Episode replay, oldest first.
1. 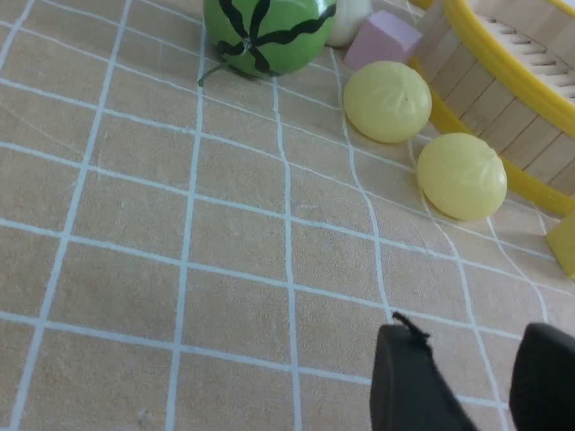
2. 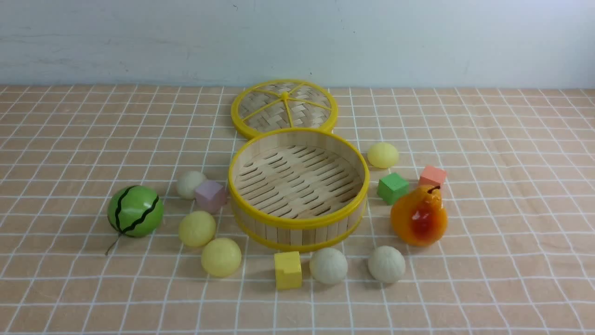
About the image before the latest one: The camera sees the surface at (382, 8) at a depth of 0.519 m.
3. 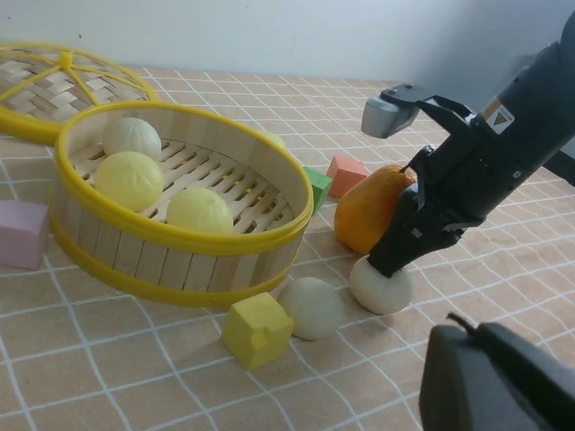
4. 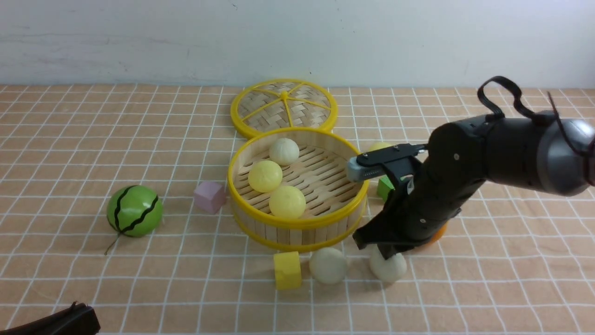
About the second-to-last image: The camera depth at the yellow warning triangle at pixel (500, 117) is 0.405 m.
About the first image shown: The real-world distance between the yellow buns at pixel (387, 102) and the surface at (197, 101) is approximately 0.115 m.
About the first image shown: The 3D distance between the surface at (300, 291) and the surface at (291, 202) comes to 0.054 m.
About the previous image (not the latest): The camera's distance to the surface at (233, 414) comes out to 0.362 m.
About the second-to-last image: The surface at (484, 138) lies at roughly 0.412 m from the camera.
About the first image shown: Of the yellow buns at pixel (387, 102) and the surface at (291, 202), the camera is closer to the surface at (291, 202).
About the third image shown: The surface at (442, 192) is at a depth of 0.438 m.
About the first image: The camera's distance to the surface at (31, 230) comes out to 0.209 m.
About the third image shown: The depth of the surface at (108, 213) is 0.399 m.
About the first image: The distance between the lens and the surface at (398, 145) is 0.374 m.
